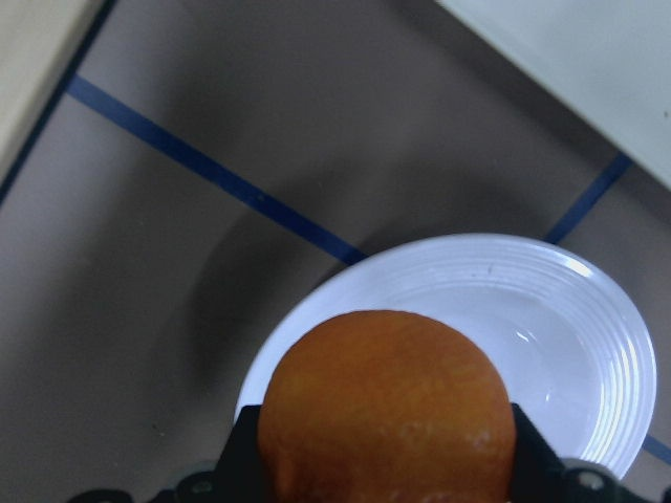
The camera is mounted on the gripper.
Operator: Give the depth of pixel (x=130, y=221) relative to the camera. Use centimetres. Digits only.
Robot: 22.8
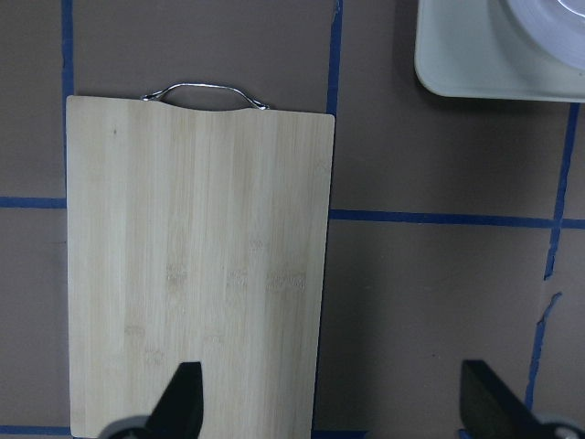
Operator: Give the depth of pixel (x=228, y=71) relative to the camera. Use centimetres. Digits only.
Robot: 38.1
